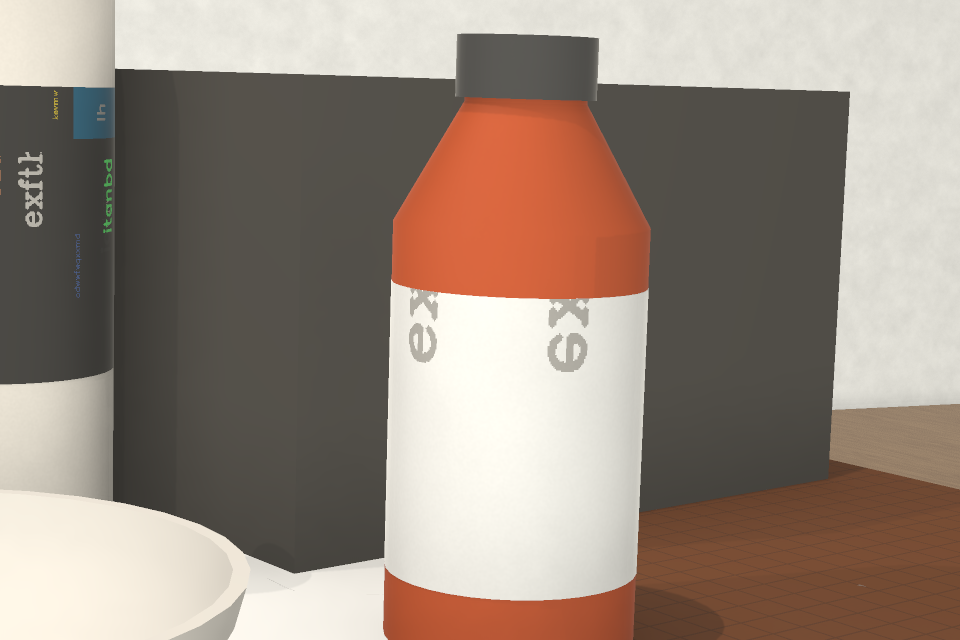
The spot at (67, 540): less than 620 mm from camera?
yes
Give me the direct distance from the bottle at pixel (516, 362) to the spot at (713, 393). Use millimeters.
176
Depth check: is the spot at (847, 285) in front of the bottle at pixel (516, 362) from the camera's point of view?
no
